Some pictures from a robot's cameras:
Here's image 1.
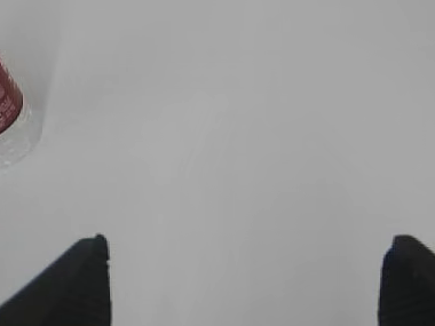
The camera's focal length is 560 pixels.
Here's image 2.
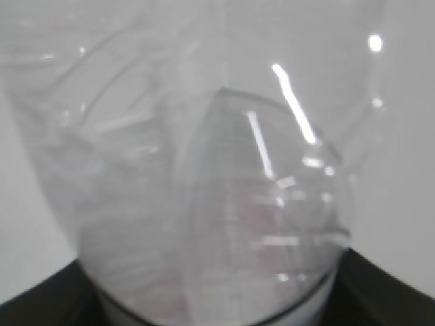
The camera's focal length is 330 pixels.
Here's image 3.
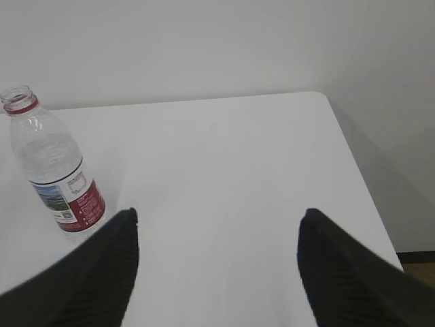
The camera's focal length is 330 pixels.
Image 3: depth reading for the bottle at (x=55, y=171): 14.3 inches
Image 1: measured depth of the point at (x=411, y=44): 18.1 inches
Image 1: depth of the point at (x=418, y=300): 3.8 inches
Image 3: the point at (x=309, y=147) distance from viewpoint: 22.1 inches
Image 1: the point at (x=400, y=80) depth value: 17.3 inches
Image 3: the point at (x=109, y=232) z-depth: 3.8 inches
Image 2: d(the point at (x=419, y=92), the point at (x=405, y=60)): 1.4 inches
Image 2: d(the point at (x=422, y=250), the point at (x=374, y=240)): 1.6 inches
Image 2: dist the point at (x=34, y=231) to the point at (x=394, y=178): 13.2 inches
